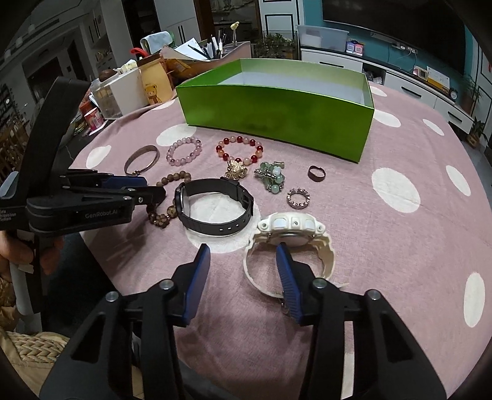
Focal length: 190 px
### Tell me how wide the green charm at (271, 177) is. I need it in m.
0.027

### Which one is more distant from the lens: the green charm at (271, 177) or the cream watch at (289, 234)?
green charm

